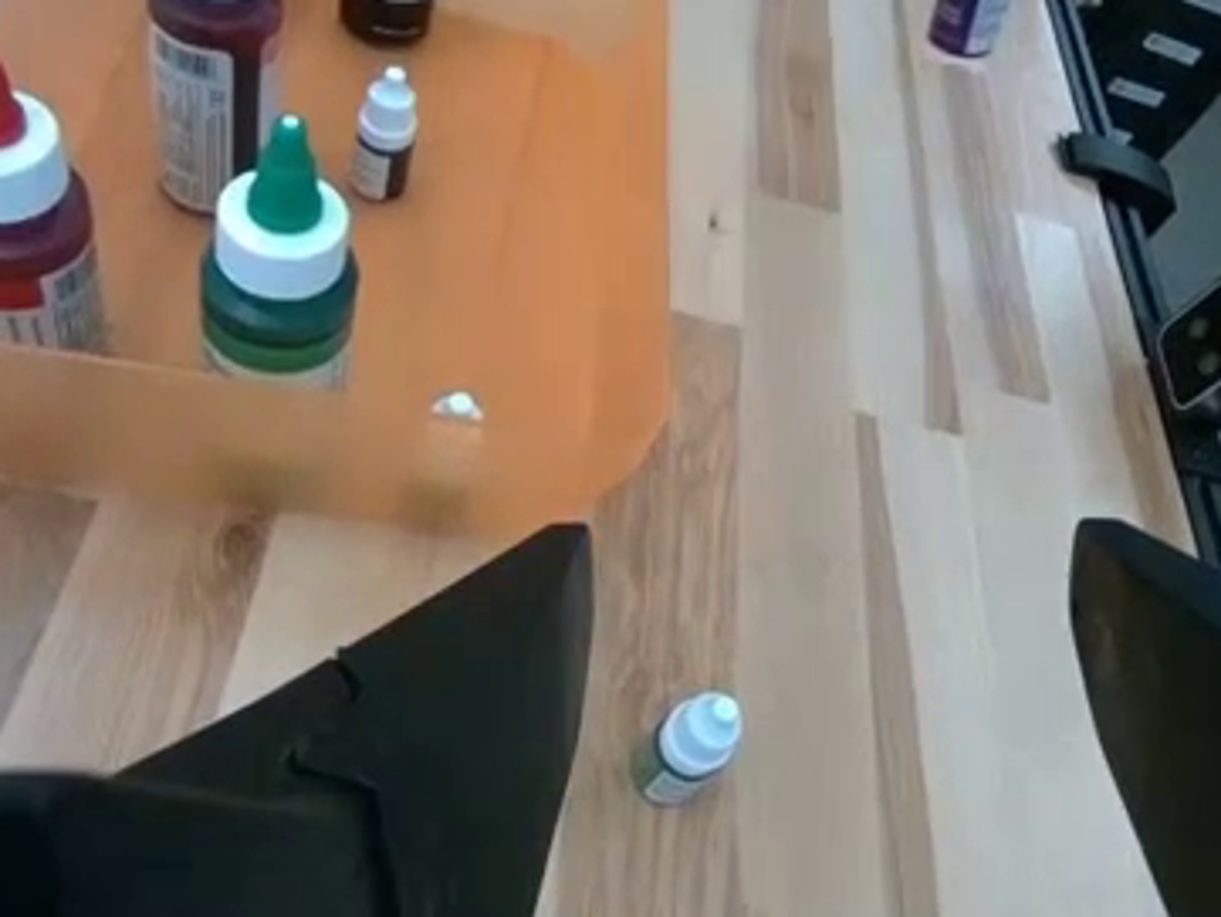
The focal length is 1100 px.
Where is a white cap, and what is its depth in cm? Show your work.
Location: (701, 735)
Edge pixels: (672, 767), (736, 702)
Size in pixels = sqrt((736 - 672)^2 + (767 - 702)^2) = 91 px
Physical size: about 2.3 cm
Depth = focal length * physical size / size in pixels = 1100 * 2.3 / 91 = 27.8 cm
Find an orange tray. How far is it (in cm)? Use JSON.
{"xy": [512, 258], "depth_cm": 38.4}
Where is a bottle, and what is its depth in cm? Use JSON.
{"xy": [1, 218], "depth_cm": 22.5}
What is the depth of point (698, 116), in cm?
46.7
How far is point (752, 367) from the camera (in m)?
0.394
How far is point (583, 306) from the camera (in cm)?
38.3
